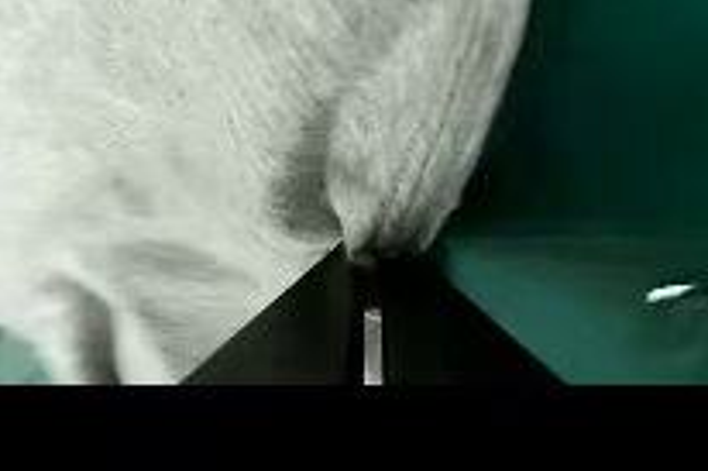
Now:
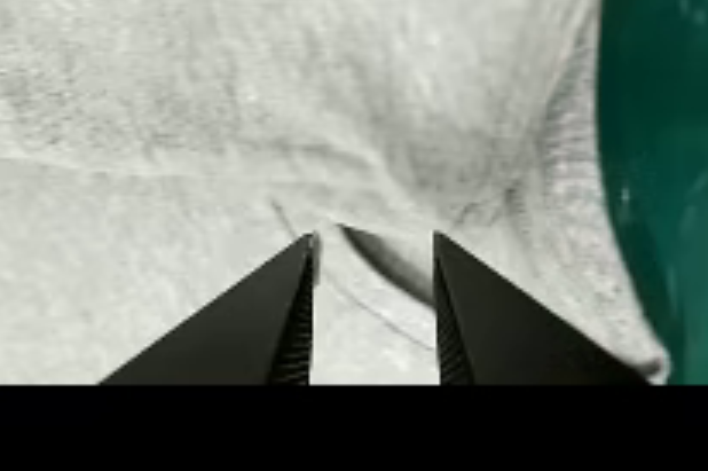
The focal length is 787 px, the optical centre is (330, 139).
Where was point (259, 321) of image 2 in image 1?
on the gripper
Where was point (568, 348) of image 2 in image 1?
on the gripper
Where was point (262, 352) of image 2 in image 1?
on the gripper
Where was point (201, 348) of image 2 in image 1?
on the gripper
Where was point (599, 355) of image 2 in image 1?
on the gripper
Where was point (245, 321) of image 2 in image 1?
on the gripper
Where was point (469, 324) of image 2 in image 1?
on the gripper
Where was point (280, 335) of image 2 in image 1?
on the gripper
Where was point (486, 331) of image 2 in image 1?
on the gripper
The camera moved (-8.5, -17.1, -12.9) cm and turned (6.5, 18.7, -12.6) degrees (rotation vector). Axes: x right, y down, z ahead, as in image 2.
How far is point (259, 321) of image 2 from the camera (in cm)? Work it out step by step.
Same point in image 1: it moves with the camera, so can't triangulate
Depth ≈ 12.3 cm
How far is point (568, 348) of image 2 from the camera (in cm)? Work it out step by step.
Same point in image 1: it moves with the camera, so can't triangulate
Depth ≈ 11.1 cm
